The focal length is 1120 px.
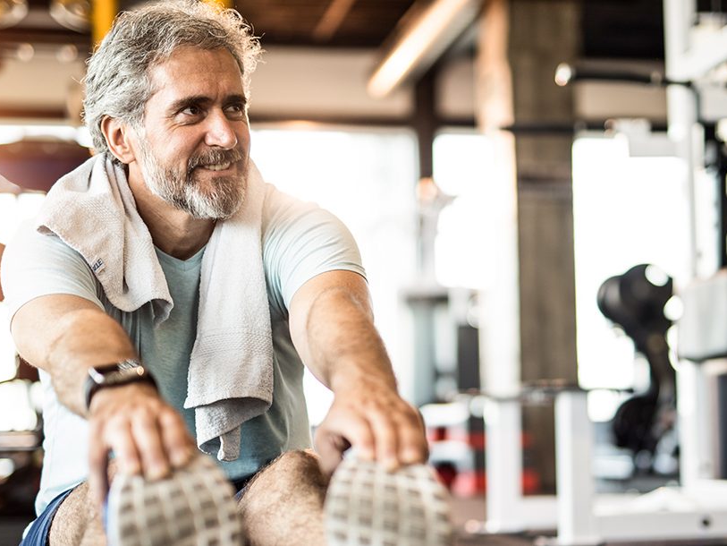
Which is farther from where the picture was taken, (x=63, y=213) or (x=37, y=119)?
(x=37, y=119)

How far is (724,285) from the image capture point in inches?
136

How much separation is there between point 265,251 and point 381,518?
57 centimetres

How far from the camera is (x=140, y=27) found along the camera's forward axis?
4.85 feet

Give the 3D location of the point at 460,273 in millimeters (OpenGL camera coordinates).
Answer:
(850, -4, -9711)

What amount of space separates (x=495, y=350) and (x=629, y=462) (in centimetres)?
275

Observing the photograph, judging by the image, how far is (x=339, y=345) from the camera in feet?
4.24

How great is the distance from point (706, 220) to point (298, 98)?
5.73 metres

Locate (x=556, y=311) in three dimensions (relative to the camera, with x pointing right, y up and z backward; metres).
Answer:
(1.15, -0.23, -6.61)

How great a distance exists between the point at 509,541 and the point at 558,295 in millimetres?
3023

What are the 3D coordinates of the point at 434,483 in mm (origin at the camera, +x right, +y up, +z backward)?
(69, -205, -1085)

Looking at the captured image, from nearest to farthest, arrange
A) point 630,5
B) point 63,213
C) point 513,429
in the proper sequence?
point 63,213, point 513,429, point 630,5

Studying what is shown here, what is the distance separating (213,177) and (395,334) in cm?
818

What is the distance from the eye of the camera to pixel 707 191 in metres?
4.16

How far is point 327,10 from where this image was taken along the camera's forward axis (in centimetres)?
855

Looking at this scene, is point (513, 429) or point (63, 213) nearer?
point (63, 213)

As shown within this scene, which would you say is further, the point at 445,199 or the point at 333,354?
the point at 445,199

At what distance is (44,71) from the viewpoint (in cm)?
917

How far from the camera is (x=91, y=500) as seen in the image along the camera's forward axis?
131cm

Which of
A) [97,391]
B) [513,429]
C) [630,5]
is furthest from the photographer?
[630,5]

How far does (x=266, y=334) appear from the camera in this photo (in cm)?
147

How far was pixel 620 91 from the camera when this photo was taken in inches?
396

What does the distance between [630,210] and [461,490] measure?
4031 millimetres
